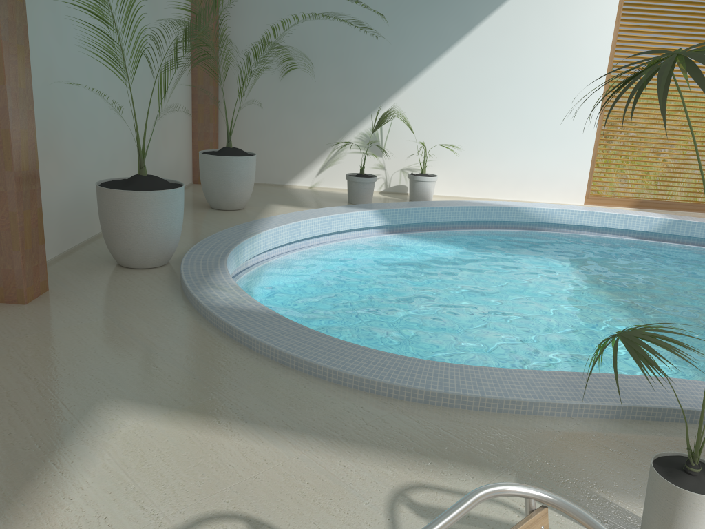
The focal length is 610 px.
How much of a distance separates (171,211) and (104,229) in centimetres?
53

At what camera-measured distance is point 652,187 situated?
15.4 meters

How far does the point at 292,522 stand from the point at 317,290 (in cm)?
330

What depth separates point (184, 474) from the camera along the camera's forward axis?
2380mm

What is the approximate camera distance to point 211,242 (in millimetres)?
5423

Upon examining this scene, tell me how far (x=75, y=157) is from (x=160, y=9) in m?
2.68

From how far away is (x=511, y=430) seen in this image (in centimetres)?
285

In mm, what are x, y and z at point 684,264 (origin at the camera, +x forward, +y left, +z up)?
(7103, -3864, -4)

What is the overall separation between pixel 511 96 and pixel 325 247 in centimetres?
379

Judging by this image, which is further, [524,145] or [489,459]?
[524,145]

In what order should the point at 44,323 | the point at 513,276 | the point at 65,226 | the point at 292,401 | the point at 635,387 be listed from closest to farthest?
the point at 292,401 → the point at 635,387 → the point at 44,323 → the point at 65,226 → the point at 513,276

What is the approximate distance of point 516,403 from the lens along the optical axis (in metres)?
2.98

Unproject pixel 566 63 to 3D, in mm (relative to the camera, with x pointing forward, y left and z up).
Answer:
(8453, -2969, 2788)

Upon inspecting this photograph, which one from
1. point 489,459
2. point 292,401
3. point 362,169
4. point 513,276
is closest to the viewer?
point 489,459

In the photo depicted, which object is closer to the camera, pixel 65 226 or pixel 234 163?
pixel 65 226

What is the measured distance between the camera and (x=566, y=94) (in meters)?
8.57

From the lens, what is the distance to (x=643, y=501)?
2.40 m

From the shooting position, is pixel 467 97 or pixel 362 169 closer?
pixel 362 169

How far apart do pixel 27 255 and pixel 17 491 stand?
2.10 m

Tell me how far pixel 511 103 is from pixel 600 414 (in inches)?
254

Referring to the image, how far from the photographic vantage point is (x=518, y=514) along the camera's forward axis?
7.48ft

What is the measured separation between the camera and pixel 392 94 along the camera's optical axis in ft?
28.3

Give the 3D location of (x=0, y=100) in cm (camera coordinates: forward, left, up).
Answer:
(359, 207, 96)
